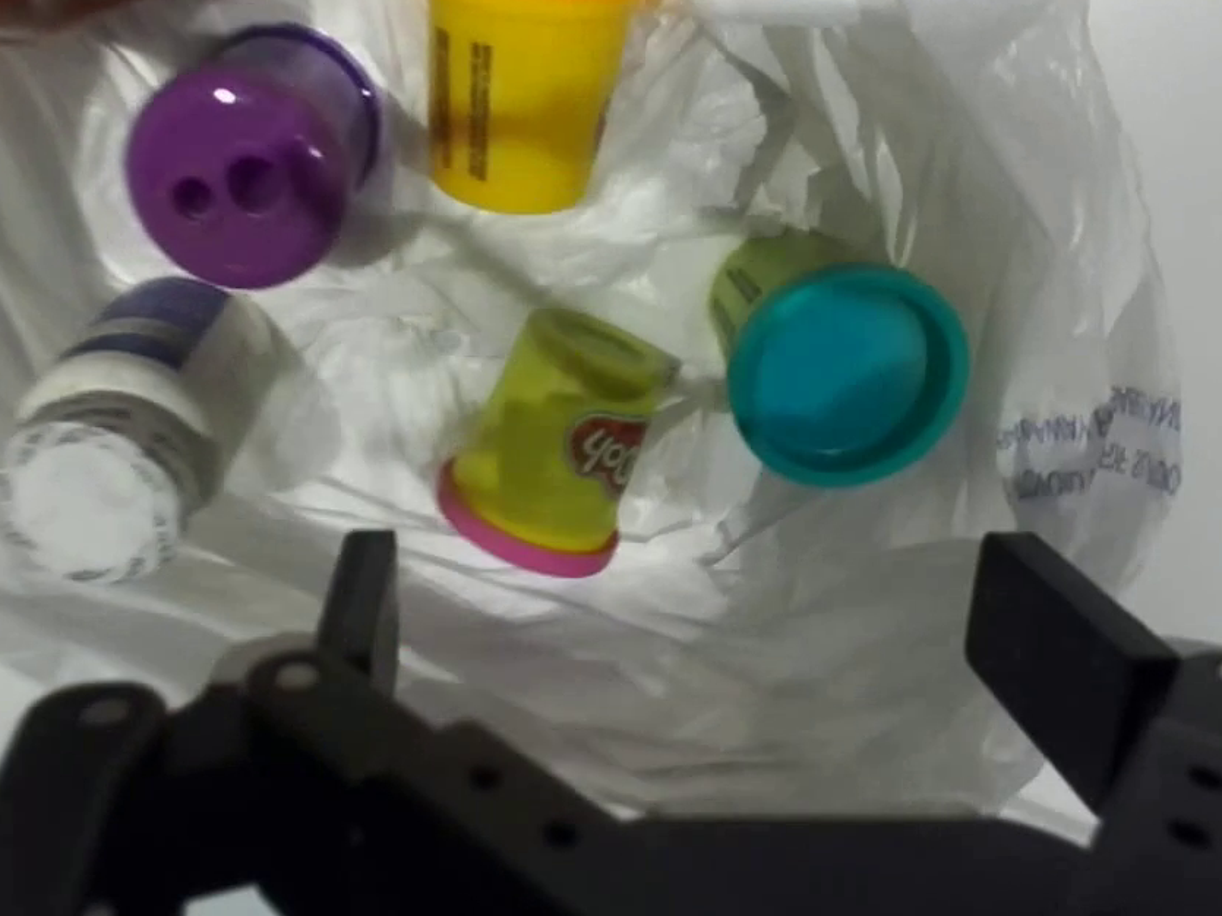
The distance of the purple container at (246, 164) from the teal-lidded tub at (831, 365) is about 12.9 cm.
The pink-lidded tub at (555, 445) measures 4.1 cm across.
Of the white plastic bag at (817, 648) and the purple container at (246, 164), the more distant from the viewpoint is the white plastic bag.
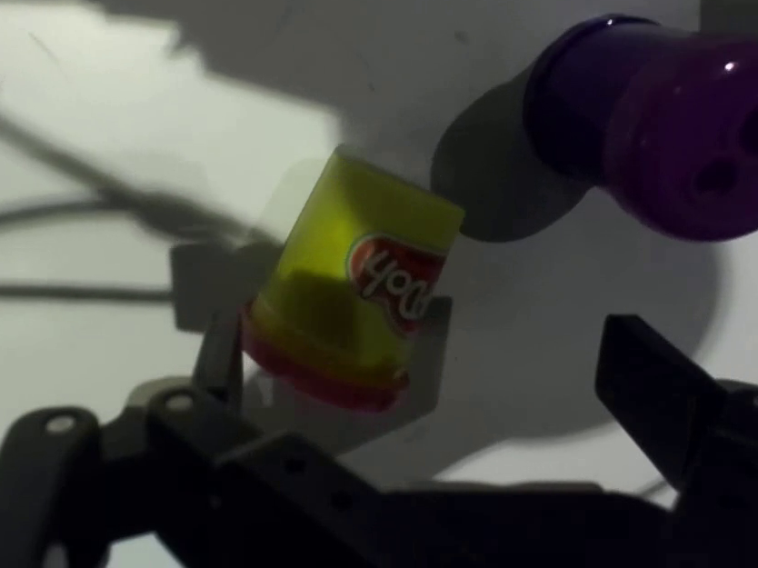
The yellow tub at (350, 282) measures 4.0 cm across.
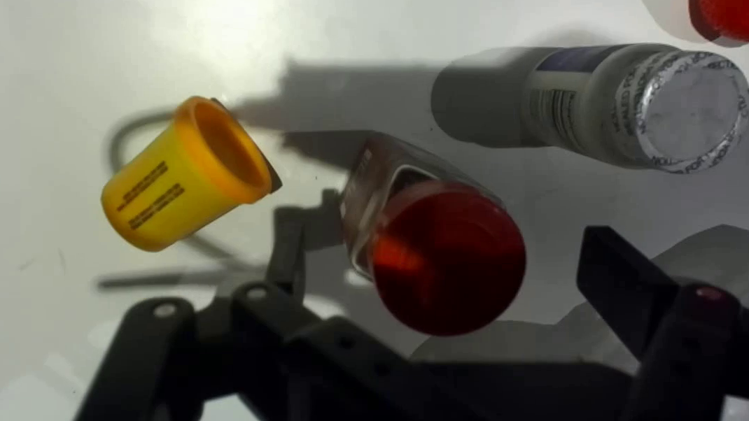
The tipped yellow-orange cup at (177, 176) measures 4.0 cm across.
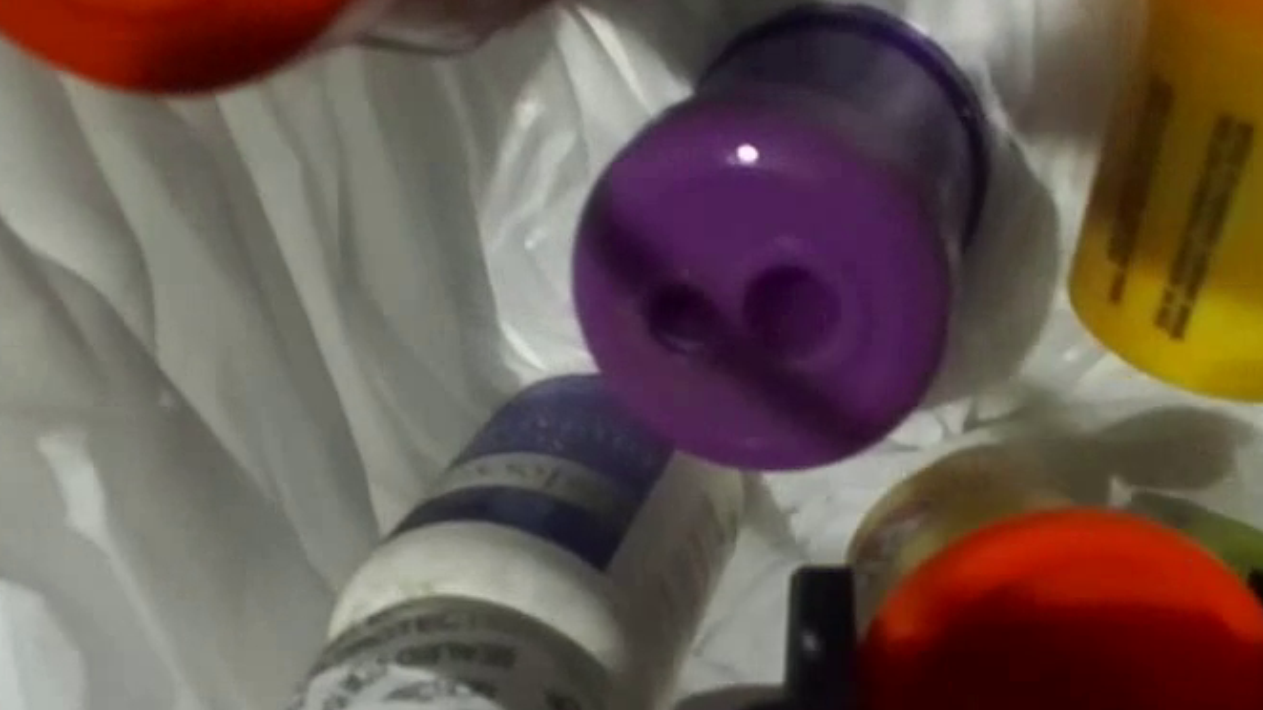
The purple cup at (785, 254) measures 4.4 cm across.
